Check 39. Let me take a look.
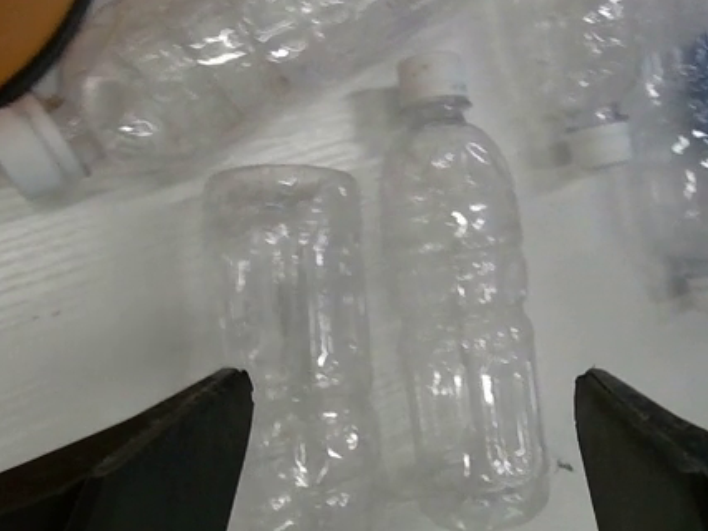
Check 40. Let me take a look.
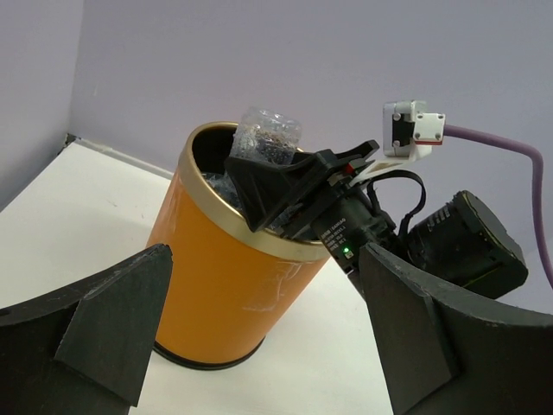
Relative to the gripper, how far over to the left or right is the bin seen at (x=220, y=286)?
left 5.7 cm

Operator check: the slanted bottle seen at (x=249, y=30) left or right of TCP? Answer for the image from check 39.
left

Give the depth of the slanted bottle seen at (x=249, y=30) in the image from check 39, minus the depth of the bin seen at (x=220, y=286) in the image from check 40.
-10.8 cm

